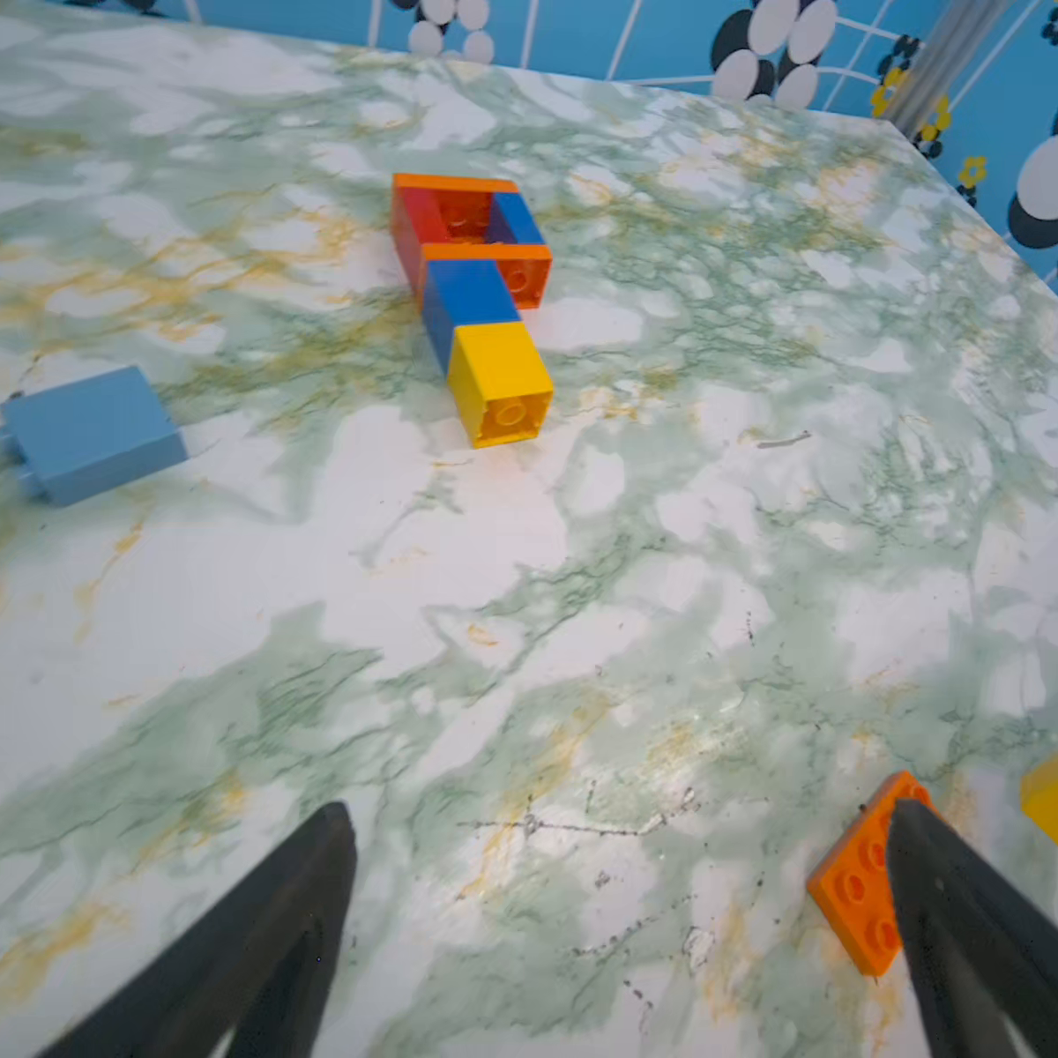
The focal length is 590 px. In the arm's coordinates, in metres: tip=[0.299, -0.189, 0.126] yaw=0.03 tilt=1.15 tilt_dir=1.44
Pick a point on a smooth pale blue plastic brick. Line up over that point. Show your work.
Smooth pale blue plastic brick: pixel (90, 435)
Where the gripper would land: (483, 901)
Error right in the image ≈ -0.150 m
Error up in the image ≈ 0.117 m
Image right, in the arm's axes = (cos(yaw), sin(yaw)) = (cos(0.03), sin(0.03)) = (1.000, 0.030)
Image up, in the arm's axes = (-sin(yaw), cos(yaw)) = (-0.030, 1.000)
Move = error right * image right + error up * image up = -0.150 * (1.000, 0.030) + 0.117 * (-0.030, 1.000) = (-0.154, 0.113) m
Goal = tip + move = (0.299, -0.189) + (-0.154, 0.113) = (0.145, -0.076) m
Length of the move = sqrt((-0.154)^2 + 0.113^2) = 0.191 m
Lined up before the move (within 0.02 m)? 0.191 >= 0.02, so no
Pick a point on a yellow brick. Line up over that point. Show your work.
Yellow brick: pixel (502, 383)
Where the gripper would land: (483, 901)
Error right in the image ≈ -0.020 m (measured in the arm's xy plane; from this camera angle, the point appears right of the landing spot)
Error up in the image ≈ 0.168 m
Image right, in the arm's axes = (cos(yaw), sin(yaw)) = (cos(0.03), sin(0.03)) = (1.000, 0.030)
Image up, in the arm's axes = (-sin(yaw), cos(yaw)) = (-0.030, 1.000)
Move = error right * image right + error up * image up = -0.020 * (1.000, 0.030) + 0.168 * (-0.030, 1.000) = (-0.025, 0.167) m
Goal = tip + move = (0.299, -0.189) + (-0.025, 0.167) = (0.274, -0.022) m
Length of the move = sqrt((-0.025)^2 + 0.167^2) = 0.169 m
Lined up before the move (within 0.02 m)? 0.169 >= 0.02, so no
